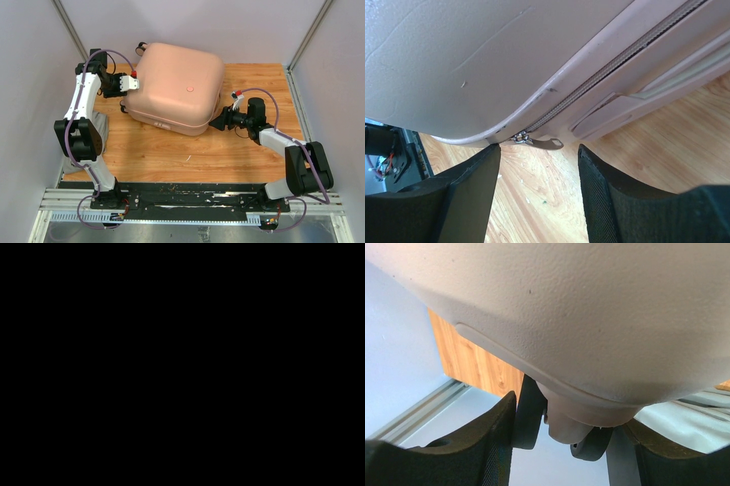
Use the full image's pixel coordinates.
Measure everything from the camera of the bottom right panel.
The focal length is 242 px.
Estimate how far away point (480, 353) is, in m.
0.43
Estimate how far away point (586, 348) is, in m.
0.06
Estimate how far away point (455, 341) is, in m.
0.44
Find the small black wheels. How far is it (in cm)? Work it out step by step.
Position in the image: (529, 412)
Endpoints: (516, 410), (542, 415)
Apparent span = √((542 - 516)² + (415 - 410)²) = 26 px
Physical span ≈ 1.2 cm
Depth = focal length × physical span / apparent span = 242 × 1.2 / 26 = 11.2 cm
